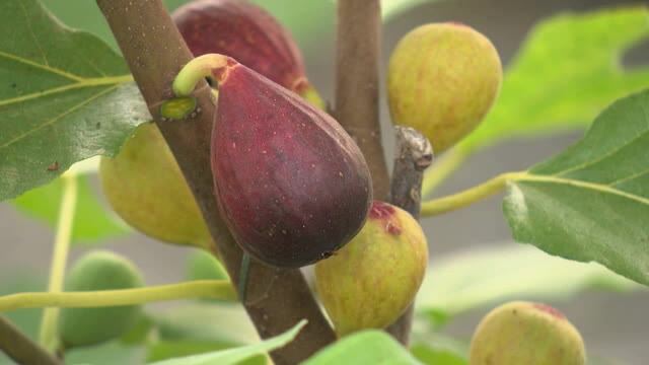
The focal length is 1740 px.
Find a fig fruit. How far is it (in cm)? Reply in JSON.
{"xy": [284, 170], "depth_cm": 42.8}
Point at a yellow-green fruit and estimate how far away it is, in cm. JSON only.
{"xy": [374, 272], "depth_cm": 46.6}
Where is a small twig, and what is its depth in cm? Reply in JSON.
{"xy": [409, 198], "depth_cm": 49.2}
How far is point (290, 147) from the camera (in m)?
0.43
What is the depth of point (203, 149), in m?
0.47
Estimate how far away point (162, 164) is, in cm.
50.6
